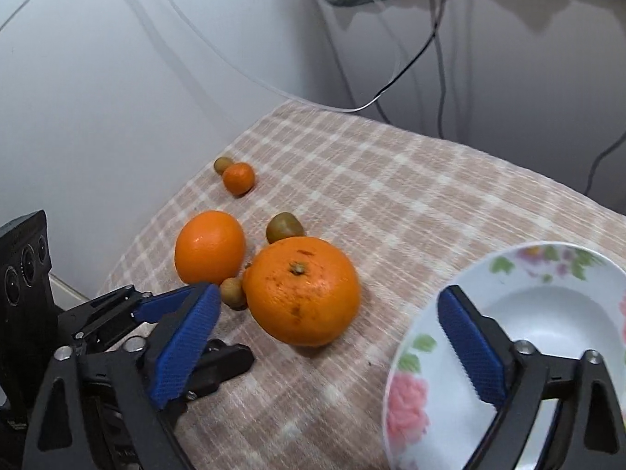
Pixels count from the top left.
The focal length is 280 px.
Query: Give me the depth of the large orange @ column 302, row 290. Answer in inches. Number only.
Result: 6.0
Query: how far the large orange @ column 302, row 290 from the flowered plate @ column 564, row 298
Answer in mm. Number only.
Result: 162
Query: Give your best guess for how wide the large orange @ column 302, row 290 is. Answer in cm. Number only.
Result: 7.1
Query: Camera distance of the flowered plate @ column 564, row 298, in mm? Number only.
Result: 123
